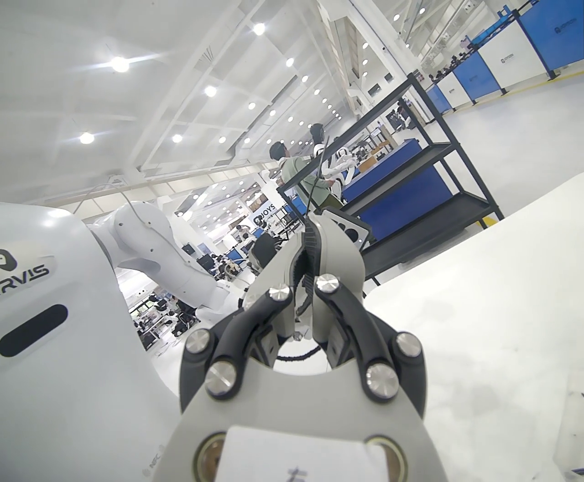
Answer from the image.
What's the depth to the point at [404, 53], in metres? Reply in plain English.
Along the camera's viewing axis, the point at [404, 53] is 4.149 metres out.

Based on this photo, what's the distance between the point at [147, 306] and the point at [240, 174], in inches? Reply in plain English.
Measured in 3D, the distance from the point at [147, 306] to the point at [240, 174] is 155.6 inches.

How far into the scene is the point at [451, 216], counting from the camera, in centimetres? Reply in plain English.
The distance between the lens and the point at [451, 216] is 116.6 centimetres.

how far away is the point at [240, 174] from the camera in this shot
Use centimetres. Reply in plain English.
From the lens, the point at [240, 174] is about 616.0 centimetres away.

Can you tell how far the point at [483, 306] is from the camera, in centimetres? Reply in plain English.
The point at [483, 306] sits 34.6 centimetres from the camera.

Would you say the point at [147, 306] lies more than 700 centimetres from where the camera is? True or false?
False.

